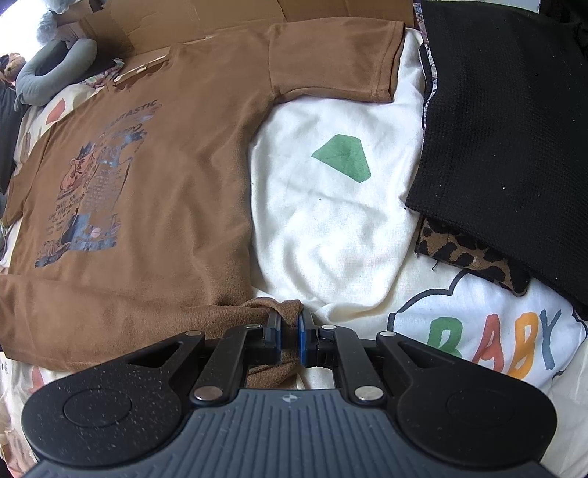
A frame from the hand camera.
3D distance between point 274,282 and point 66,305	25.1 cm
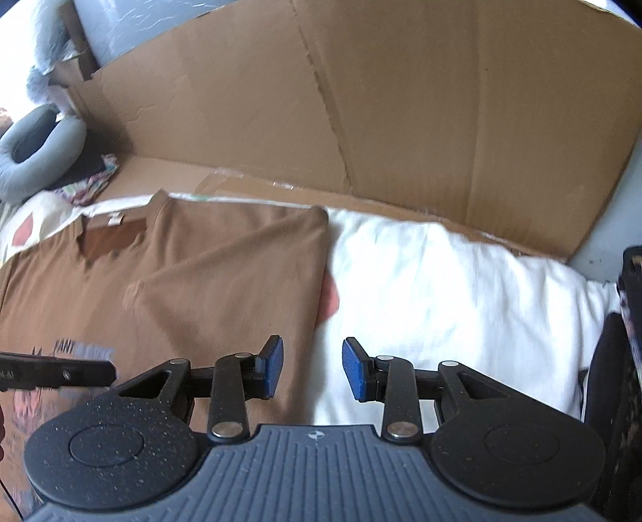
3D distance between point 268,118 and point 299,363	23.5 cm
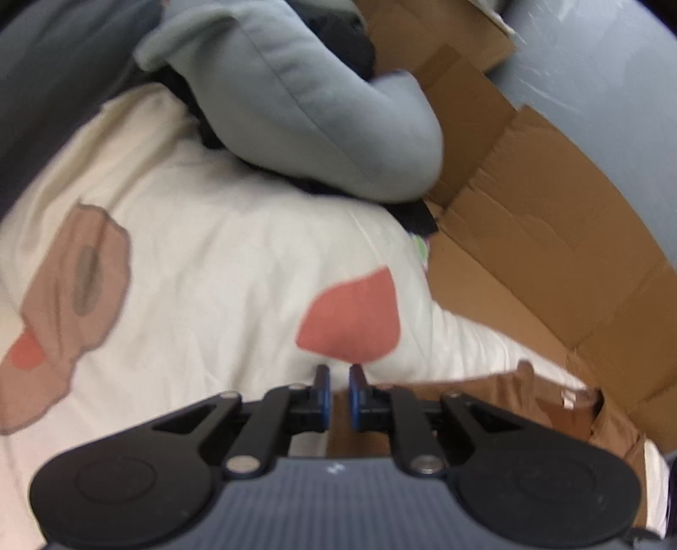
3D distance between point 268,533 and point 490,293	39.4 cm
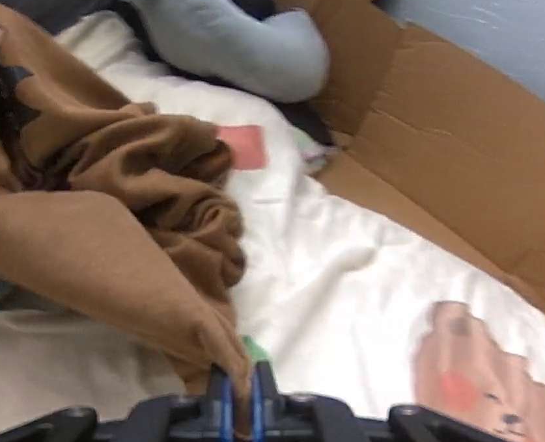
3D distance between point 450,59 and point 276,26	23.0 cm
